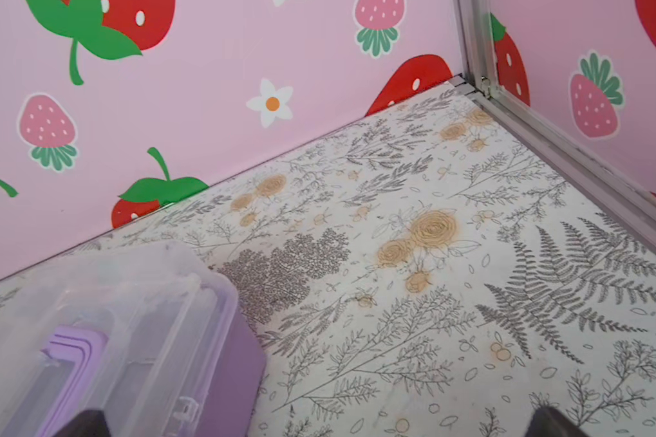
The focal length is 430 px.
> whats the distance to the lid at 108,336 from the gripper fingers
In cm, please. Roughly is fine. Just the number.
20
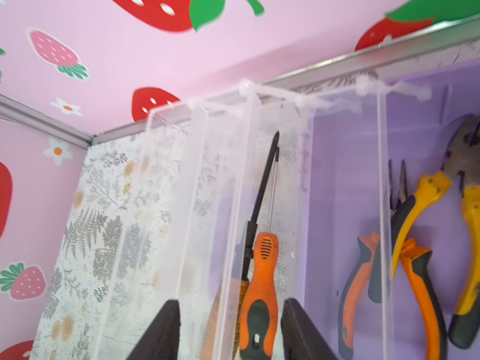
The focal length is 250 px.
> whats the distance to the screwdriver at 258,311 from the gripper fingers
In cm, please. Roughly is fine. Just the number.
9
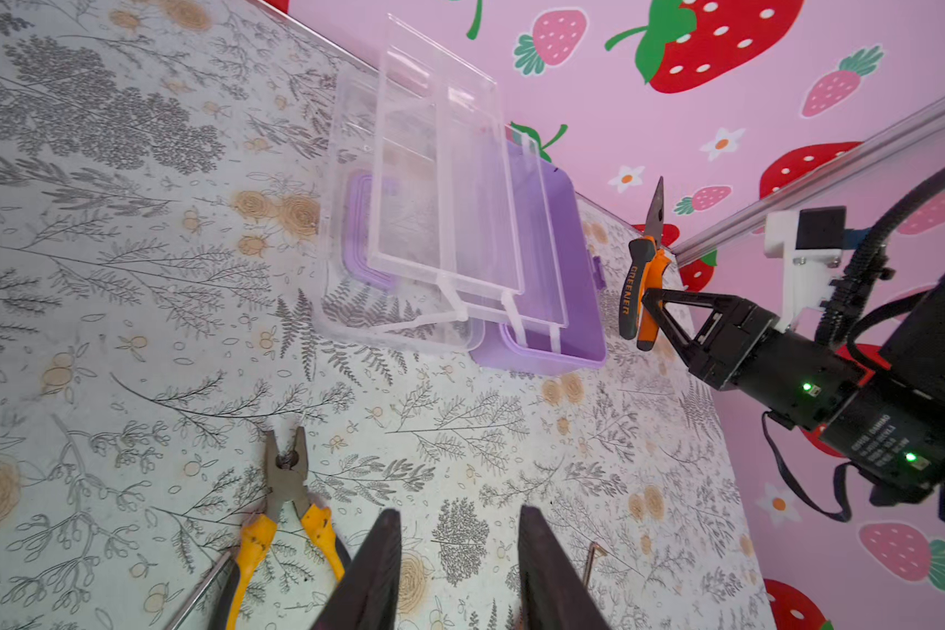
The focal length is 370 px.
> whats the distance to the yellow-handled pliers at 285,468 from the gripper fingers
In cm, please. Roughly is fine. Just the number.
23
